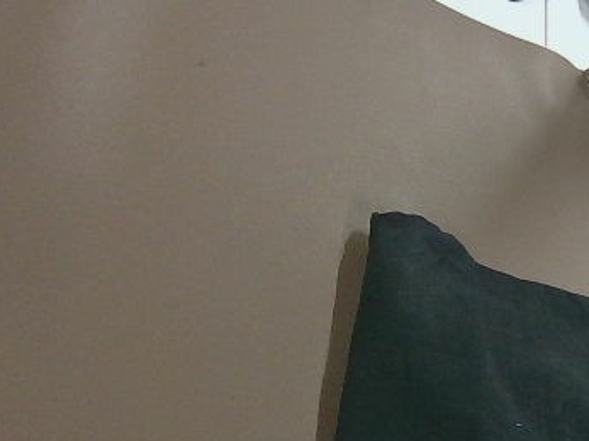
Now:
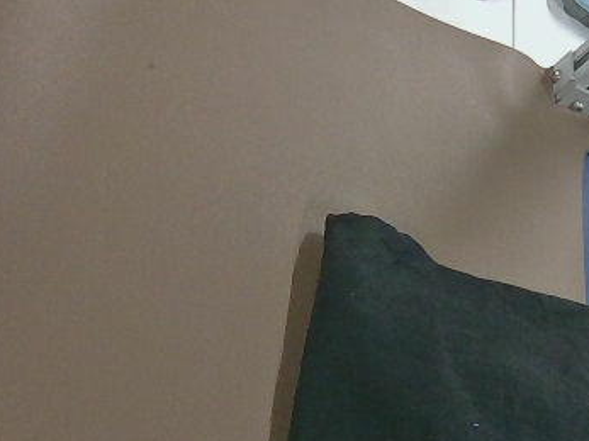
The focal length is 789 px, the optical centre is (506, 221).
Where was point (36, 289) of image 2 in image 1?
[93, 282]
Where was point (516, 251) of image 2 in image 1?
[555, 252]
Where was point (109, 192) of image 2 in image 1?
[162, 188]
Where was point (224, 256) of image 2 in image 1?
[273, 253]
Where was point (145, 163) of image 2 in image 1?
[196, 160]
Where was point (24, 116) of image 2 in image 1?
[81, 112]
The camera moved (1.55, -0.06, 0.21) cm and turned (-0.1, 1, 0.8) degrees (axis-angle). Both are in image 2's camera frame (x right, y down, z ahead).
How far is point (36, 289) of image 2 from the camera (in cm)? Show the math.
Match in image 1: (93, 282)
Lens distortion: small
Corrected for the turn = (93, 282) rotated by (0.1, -1, -0.8) degrees = (76, 287)
Parallax in x = 76 - 36 = 40 px
Pixels from centre = 76 - 506 = -430 px
Depth = (focal length * move right - pixels from centre * move ahead) / parallax = (789 * 1.55 - (-430) * 0.21) / 40 = (1222.95 - (-90.3)) / 40 = 1313.25 / 40 = 32.8 cm
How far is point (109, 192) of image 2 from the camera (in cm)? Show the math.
Match in image 1: (162, 188)
Lens distortion: small
Corrected for the turn = (162, 188) rotated by (0.1, -1, -0.8) degrees = (145, 191)
Parallax in x = 145 - 109 = 36 px
Pixels from centre = 145 - 506 = -361 px
Depth = (focal length * move right - pixels from centre * move ahead) / parallax = (789 * 1.55 - (-361) * 0.21) / 36 = (1222.95 - (-75.81)) / 36 = 1298.76 / 36 = 36.1 cm
